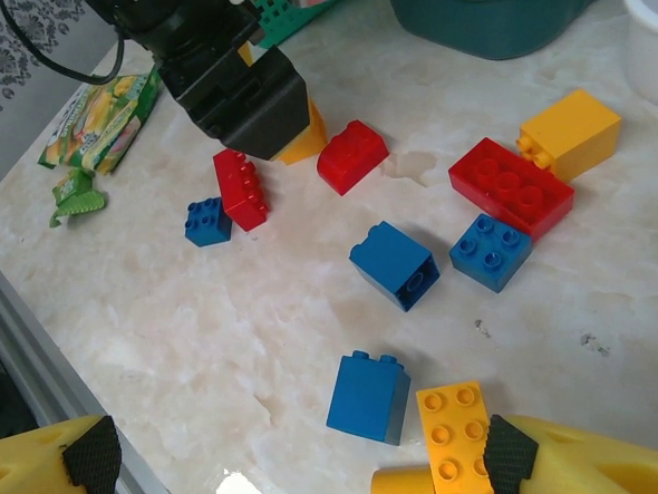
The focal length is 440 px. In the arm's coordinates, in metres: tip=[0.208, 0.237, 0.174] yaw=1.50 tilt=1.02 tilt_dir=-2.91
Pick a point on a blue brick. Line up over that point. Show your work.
Blue brick: at (368, 395)
Spot straight below the gripper: (432, 479)
Error right in the picture ≈ -0.025 m
Error up in the picture ≈ 0.040 m
Picture right, in the arm's axes = (cos(yaw), sin(yaw)) = (cos(1.50), sin(1.50)) = (0.071, 0.997)
Picture up, in the arm's axes = (-sin(yaw), cos(yaw)) = (-0.997, 0.071)
Move = error right × picture right + error up × picture up = -0.025 × (0.071, 0.997) + 0.040 × (-0.997, 0.071) = (-0.042, -0.022) m
New position = tip + move = (0.208, 0.237) + (-0.042, -0.022) = (0.166, 0.215) m
Length of the move = √((-0.042)² + (-0.022)²) = 0.047 m
Lined up before moving (within 0.02 m)? 0.047 ≥ 0.02, so no
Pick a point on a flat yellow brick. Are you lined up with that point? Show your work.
Flat yellow brick: at (460, 452)
Spot straight below the gripper: (432, 479)
Error right in the picture ≈ 0.014 m
Error up in the picture ≈ 0.012 m
Picture right, in the arm's axes = (cos(yaw), sin(yaw)) = (cos(1.50), sin(1.50)) = (0.071, 0.997)
Picture up, in the arm's axes = (-sin(yaw), cos(yaw)) = (-0.997, 0.071)
Move = error right × picture right + error up × picture up = 0.014 × (0.071, 0.997) + 0.012 × (-0.997, 0.071) = (-0.011, 0.015) m
New position = tip + move = (0.208, 0.237) + (-0.011, 0.015) = (0.197, 0.252) m
Length of the move = √((-0.011)² + 0.015²) = 0.019 m
Lined up (within 0.02 m)? 0.019 < 0.02, so yes
